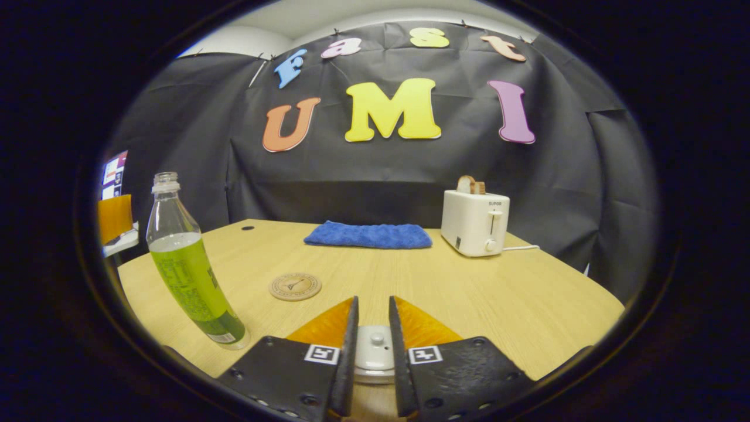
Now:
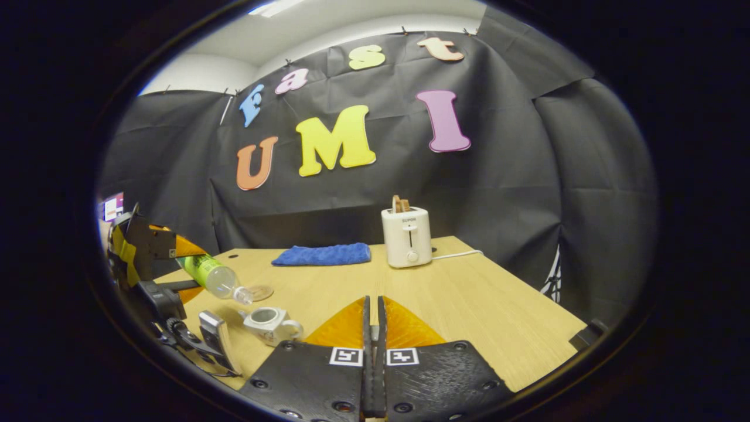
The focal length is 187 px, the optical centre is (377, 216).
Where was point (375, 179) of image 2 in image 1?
[438, 156]
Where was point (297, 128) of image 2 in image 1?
[348, 90]
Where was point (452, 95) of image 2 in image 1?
[520, 90]
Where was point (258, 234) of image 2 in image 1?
[280, 203]
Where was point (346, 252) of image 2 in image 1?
[400, 234]
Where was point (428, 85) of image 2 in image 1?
[495, 76]
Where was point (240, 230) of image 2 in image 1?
[258, 197]
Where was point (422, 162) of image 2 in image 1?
[489, 148]
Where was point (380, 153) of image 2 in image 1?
[446, 129]
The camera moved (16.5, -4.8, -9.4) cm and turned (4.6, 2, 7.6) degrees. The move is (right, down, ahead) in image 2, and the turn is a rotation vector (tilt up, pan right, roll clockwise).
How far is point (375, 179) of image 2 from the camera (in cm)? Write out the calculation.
Match in image 1: (438, 156)
Lens distortion: too large to triangulate
Depth by eye ≈ 70.0 cm
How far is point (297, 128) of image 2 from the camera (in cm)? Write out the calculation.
Match in image 1: (348, 90)
Lens distortion: too large to triangulate
Depth by eye ≈ 75.8 cm
